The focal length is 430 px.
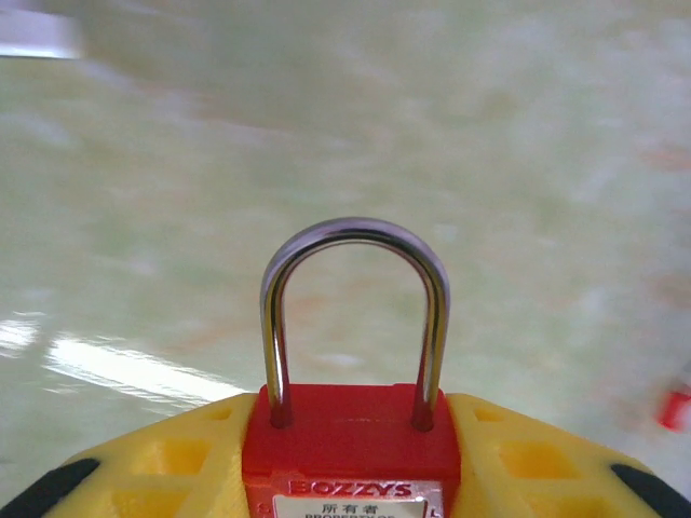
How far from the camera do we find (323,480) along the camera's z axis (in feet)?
0.227

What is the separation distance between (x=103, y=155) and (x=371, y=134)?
105mm

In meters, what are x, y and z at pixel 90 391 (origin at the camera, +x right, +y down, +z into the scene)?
(-0.102, 0.053, 0.167)

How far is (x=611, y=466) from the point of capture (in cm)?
6.2

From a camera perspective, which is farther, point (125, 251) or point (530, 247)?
point (530, 247)

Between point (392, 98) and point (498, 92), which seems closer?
point (392, 98)

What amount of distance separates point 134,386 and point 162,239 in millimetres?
66

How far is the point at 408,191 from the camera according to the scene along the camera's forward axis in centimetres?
20.5

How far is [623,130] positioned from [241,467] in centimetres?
29.9

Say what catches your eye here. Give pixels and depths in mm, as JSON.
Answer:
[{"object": "red padlock", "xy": [351, 437], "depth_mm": 74}, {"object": "steel shackle", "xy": [354, 231], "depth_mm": 64}]

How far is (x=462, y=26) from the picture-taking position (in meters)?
0.187

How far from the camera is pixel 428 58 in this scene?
184mm

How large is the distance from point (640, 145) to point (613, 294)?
0.389 feet

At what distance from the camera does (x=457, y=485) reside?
7.2cm

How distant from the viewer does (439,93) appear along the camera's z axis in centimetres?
19.4

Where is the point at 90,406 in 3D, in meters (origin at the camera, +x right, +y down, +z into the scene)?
(-0.103, 0.060, 0.169)

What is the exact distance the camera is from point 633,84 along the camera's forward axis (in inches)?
10.04
